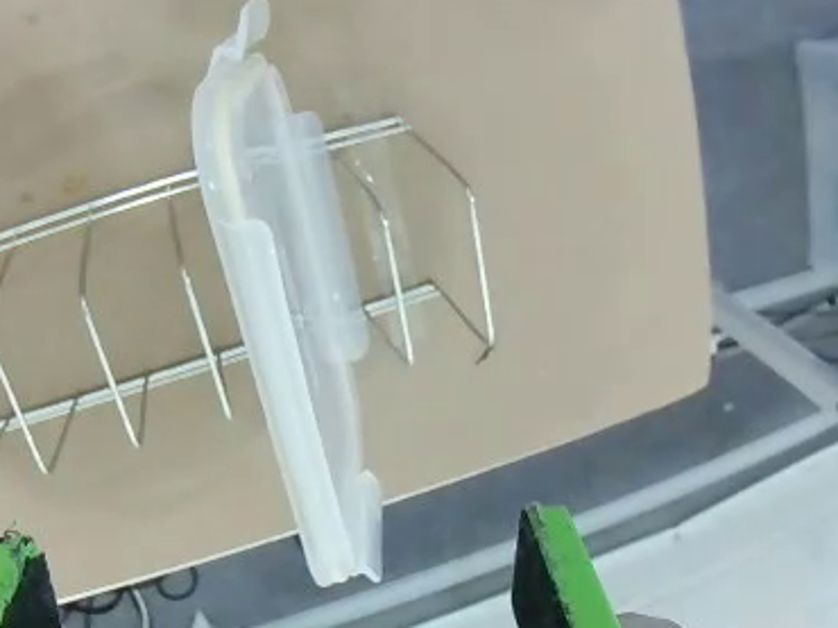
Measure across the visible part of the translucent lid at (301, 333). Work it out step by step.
Actual size: about 17.8 cm
Opposite edges: (233, 36), (357, 573)
Size in the image = sqrt((357 - 233)^2 + (573 - 36)^2) = 551 px
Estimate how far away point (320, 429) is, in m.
0.249
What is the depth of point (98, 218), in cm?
36.6
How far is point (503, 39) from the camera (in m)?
0.362
